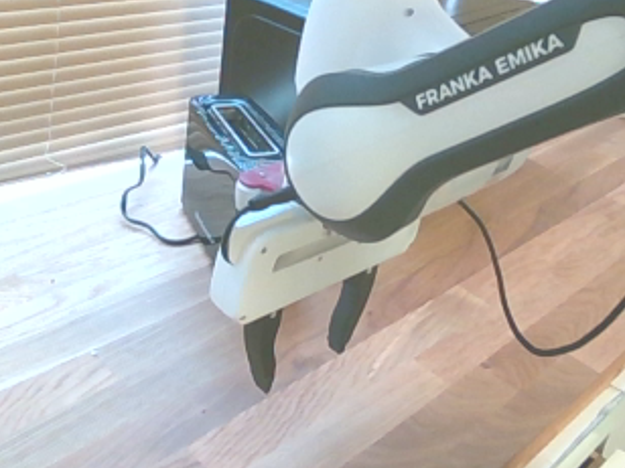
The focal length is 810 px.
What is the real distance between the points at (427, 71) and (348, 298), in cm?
34.1
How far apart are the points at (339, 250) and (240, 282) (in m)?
0.10
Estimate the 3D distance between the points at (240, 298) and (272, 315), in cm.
5.5
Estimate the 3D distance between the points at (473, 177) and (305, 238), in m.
0.16
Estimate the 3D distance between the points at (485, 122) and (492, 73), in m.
0.03
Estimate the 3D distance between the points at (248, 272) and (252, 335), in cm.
9.8
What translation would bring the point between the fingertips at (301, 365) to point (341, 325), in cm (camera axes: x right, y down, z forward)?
3.5, -3.2, 1.3
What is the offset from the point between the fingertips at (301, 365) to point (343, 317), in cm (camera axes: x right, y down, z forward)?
3.7, -4.0, 0.9
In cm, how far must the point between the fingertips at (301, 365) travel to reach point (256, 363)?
5.7
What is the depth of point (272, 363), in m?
0.65
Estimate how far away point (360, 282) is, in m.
0.69
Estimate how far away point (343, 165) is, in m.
0.44
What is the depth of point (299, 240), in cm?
59.6
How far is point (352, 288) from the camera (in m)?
0.70
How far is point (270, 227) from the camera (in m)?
0.57
